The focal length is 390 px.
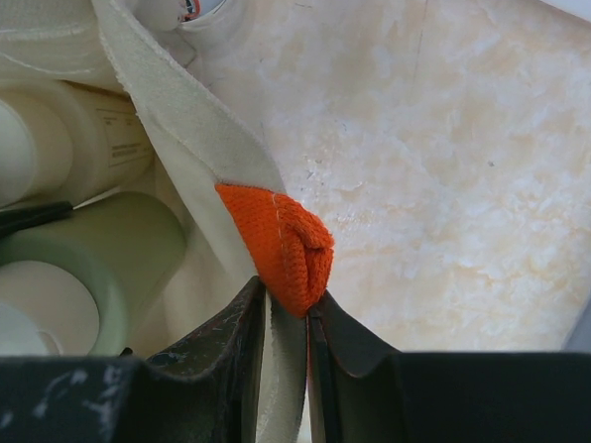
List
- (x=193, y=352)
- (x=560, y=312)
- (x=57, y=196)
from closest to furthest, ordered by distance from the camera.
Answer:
(x=193, y=352), (x=57, y=196), (x=560, y=312)

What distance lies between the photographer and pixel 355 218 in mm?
345

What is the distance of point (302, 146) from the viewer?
1.045 feet

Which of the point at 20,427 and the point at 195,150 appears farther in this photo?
the point at 195,150

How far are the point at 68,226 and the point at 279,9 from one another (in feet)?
0.716

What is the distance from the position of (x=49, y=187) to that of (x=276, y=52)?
7.69 inches

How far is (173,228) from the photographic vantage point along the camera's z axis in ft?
0.778

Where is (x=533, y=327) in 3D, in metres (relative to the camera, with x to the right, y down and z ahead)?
(0.256, 0.114, 0.412)

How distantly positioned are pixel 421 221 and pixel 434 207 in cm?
1.7

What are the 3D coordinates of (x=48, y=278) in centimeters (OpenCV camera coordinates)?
(-8.7, 2.0, 13.5)

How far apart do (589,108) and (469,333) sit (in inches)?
9.39

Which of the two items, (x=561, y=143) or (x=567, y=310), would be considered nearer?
(x=561, y=143)

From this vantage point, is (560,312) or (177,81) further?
(560,312)

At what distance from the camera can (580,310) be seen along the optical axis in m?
0.413

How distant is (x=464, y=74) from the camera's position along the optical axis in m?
0.318

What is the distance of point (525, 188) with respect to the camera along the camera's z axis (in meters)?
0.358

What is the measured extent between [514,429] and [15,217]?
0.566 ft

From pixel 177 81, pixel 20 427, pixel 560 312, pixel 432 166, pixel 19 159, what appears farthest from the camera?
pixel 560 312

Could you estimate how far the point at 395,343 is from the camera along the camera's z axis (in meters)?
0.393

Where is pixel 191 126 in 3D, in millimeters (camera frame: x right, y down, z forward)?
(-34, -31, 128)

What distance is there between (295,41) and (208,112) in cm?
19.9

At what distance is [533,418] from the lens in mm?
30

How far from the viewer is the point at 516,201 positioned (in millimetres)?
361
